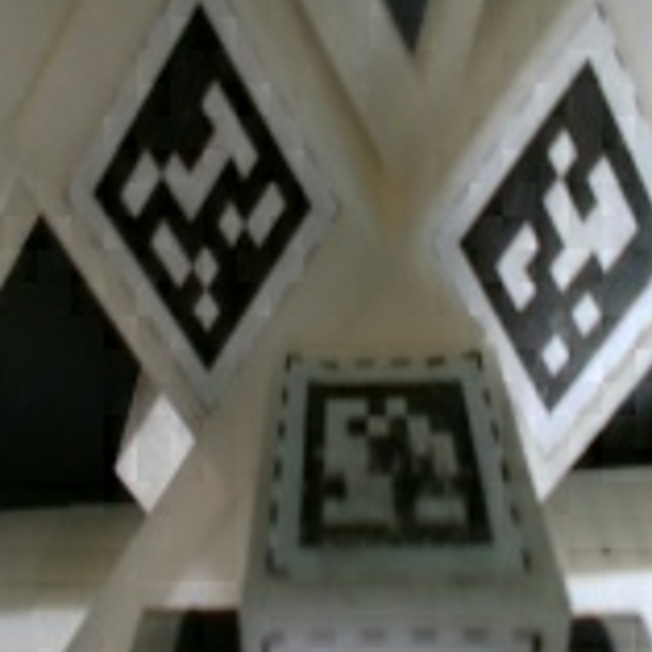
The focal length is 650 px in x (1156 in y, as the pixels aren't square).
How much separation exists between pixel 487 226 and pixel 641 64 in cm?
2.2

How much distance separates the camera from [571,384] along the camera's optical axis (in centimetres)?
9.2

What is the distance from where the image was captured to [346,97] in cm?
9.0

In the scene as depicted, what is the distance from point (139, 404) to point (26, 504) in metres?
0.049

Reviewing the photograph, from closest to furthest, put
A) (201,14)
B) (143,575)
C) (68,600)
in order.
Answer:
(201,14) → (143,575) → (68,600)

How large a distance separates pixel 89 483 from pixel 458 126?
15.8 centimetres

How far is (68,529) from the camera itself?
0.665ft

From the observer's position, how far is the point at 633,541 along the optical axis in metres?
0.187

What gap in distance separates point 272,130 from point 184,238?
0.048 feet

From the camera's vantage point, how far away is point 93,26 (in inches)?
3.26

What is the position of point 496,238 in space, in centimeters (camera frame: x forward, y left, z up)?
(8.8, -2.3, 0.7)

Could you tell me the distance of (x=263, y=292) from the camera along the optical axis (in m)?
0.090

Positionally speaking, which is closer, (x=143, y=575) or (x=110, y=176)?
(x=110, y=176)

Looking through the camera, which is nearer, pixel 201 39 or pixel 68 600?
pixel 201 39

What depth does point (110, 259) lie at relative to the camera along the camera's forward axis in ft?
0.295

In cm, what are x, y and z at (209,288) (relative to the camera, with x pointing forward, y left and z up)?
(9.0, 1.6, 0.3)

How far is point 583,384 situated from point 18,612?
0.159 metres

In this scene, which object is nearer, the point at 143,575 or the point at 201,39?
the point at 201,39

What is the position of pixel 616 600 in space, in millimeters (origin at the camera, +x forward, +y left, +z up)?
(183, -82, -43)

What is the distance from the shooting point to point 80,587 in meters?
0.189

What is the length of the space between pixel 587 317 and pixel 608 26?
0.022m

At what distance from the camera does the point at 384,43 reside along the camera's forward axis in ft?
0.288

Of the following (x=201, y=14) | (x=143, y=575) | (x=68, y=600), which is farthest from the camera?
(x=68, y=600)
